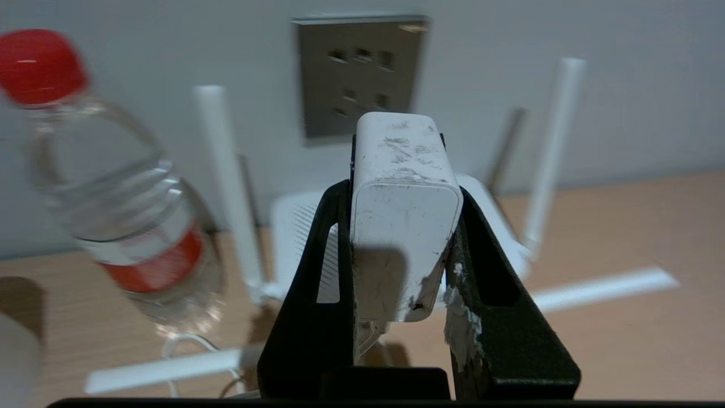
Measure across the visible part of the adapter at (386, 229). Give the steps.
Physical span ≈ 2.8 cm
Endpoints: (350, 227), (453, 233)
Apparent span = √((453 - 350)² + (233 - 227)²) = 103 px
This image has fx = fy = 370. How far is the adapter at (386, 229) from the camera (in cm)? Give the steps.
Distance from the camera = focal length × physical span / apparent span = 370 × 2.8 / 103 = 10.1 cm
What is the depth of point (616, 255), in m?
0.347
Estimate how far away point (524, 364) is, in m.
0.069
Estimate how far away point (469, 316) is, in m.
0.080
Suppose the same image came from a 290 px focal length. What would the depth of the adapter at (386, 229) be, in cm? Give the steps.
Distance from the camera = focal length × physical span / apparent span = 290 × 2.8 / 103 = 7.9 cm
